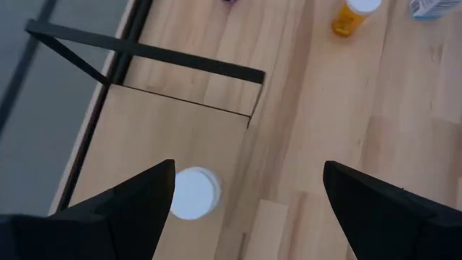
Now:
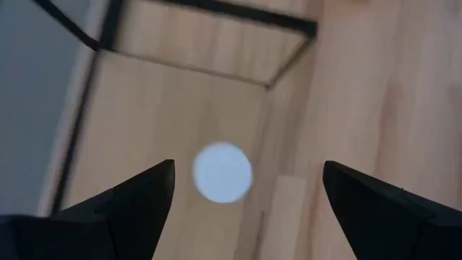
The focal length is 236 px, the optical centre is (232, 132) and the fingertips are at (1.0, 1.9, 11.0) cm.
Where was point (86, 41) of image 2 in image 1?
[99, 79]
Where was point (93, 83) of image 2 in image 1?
[103, 107]
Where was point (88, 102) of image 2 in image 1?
[99, 119]
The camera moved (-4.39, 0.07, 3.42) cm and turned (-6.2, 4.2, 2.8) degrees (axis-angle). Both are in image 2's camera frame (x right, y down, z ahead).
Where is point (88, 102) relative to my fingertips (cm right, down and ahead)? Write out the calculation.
Same point in image 1: (99, 119)
Lens distortion: small, but the point shifts too little to triangulate reliably
Depth by eye: about 26.2 cm
Right of the camera: about -16.2 cm
Down from the camera: about -3.4 cm
From the fingertips = (right, down, depth) - fingertips = (-16.2, -3.4, 26.2) - (1.0, 1.9, 11.0) = (-17.2, -5.3, 15.2) cm
If I closed now, would that point be between the fingertips? no
